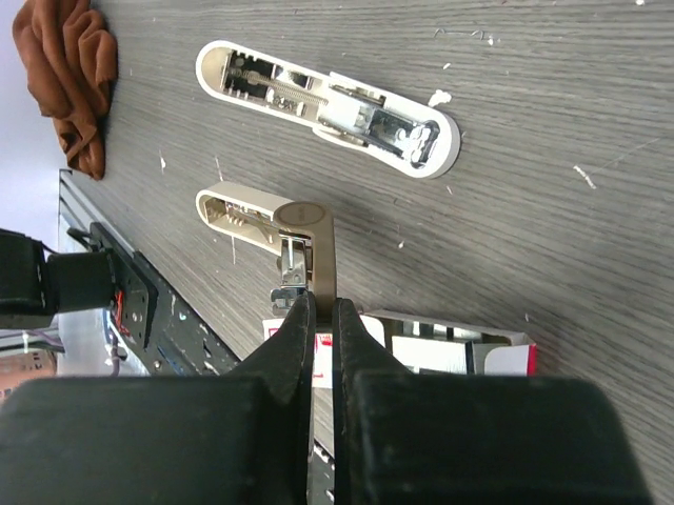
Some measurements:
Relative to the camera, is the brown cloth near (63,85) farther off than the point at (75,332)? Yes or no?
No

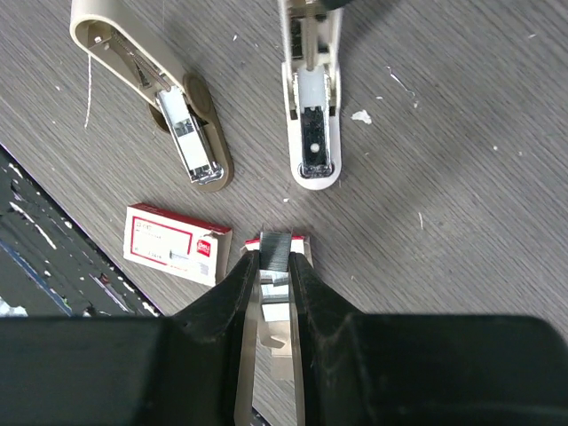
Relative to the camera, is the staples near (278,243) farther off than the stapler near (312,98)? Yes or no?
No

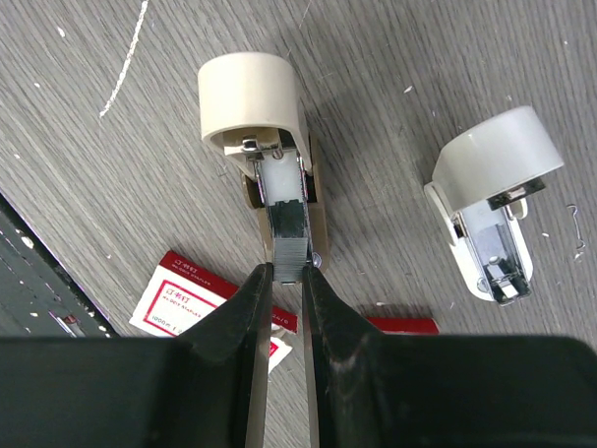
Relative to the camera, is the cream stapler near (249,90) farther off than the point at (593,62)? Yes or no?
No

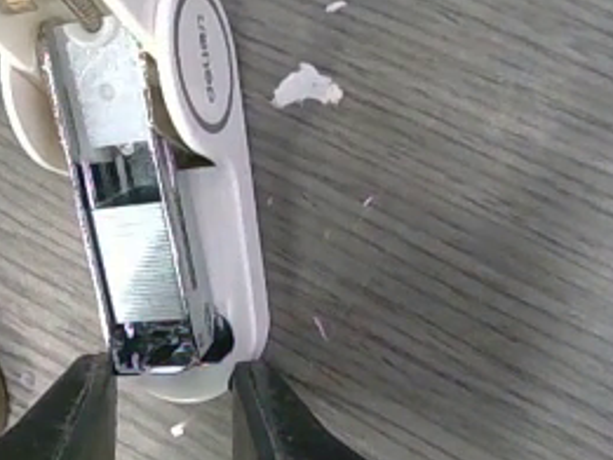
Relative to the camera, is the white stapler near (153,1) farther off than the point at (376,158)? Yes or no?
No

